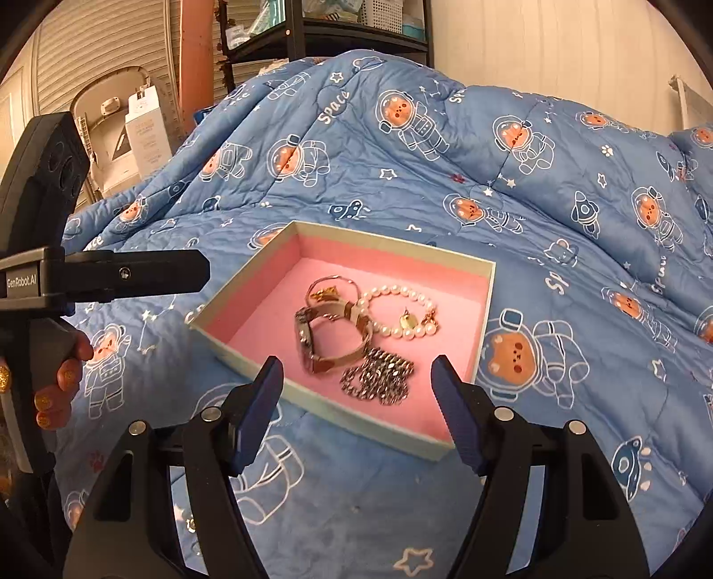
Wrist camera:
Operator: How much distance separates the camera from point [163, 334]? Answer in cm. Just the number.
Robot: 22.7
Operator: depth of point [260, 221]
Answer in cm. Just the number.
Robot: 37.9
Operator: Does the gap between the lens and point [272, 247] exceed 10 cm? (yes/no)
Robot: Yes.
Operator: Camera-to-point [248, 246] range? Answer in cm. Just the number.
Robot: 32.7
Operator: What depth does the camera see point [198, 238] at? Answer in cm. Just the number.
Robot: 35.4
